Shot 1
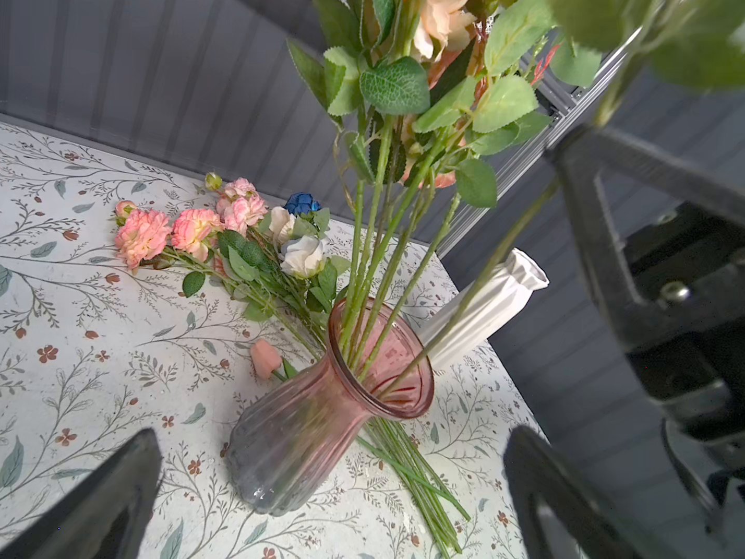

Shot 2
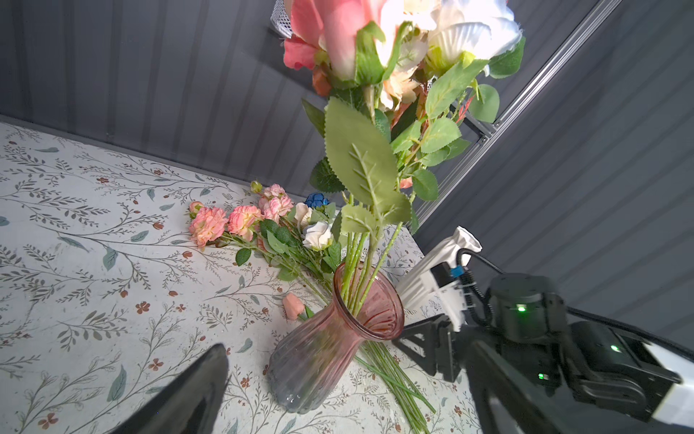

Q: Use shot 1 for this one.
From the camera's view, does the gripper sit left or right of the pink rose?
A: Right.
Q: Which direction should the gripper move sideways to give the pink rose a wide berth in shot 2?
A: Right.
